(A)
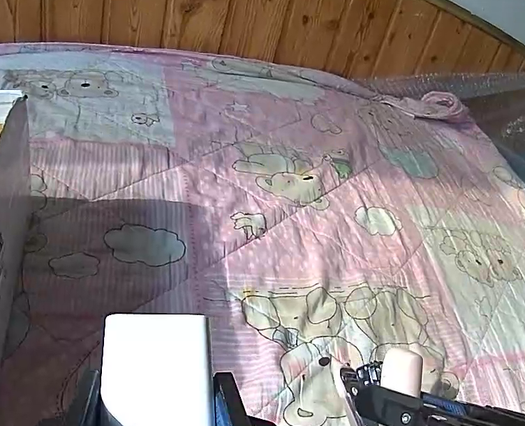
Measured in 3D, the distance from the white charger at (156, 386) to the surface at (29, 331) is 21 centimetres.
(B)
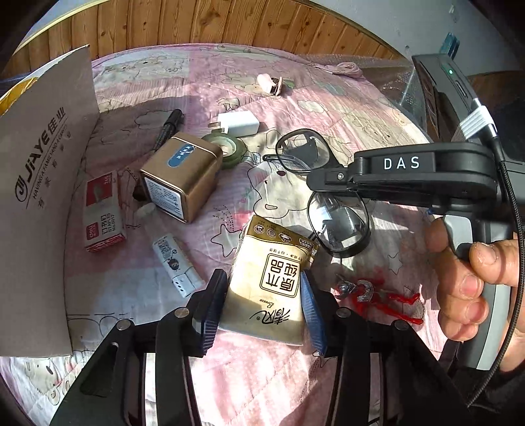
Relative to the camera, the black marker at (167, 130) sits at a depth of 19 centimetres.
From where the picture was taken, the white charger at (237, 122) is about 21 centimetres away.
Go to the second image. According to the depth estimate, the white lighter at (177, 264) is 13 centimetres from the camera.
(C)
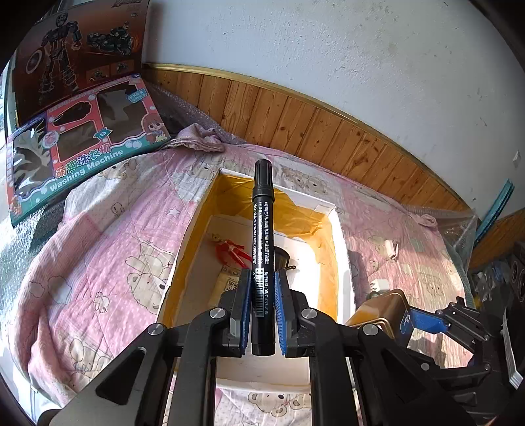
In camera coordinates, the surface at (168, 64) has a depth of 46 centimetres.
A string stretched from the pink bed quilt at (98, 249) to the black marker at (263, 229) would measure 34 centimetres.
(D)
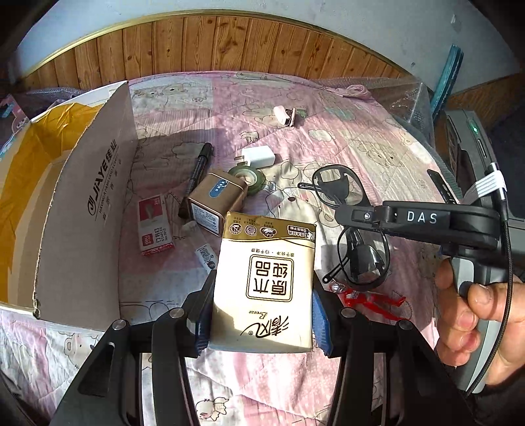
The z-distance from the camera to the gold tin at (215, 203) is 19 centimetres.
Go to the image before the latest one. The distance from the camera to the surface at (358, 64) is 41 centimetres.
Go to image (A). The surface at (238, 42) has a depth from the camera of 65 centimetres.
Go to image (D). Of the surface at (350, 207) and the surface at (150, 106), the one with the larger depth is the surface at (150, 106).
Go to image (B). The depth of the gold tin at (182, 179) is 13 centimetres.
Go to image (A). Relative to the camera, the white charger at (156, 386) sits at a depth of 10 centimetres.
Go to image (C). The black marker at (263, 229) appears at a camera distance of 13 centimetres.
